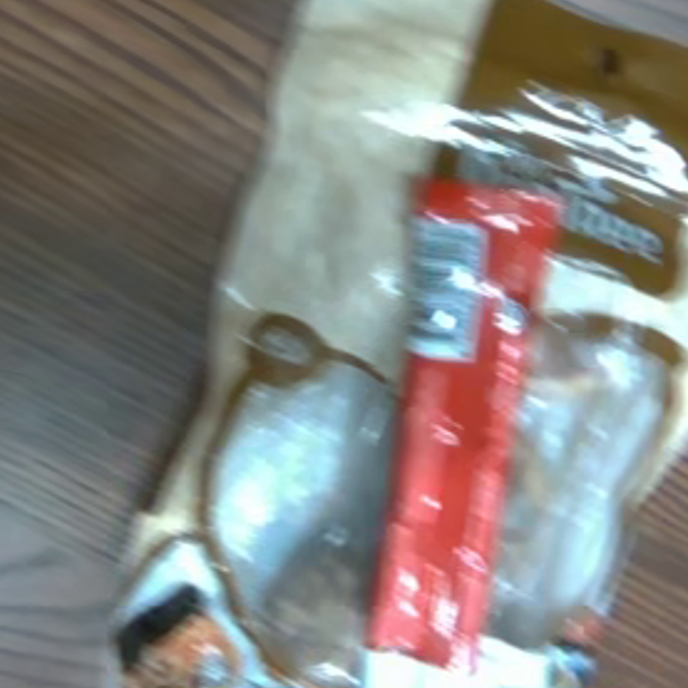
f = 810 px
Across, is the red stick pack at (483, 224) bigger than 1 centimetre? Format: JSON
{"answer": true}
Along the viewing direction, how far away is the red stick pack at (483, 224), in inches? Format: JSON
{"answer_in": 7.5}
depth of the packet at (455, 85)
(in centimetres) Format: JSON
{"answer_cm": 20.1}
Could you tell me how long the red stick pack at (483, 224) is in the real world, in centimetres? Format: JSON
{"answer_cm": 12.2}
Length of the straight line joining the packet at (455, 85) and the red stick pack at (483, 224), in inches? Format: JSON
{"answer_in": 1.5}
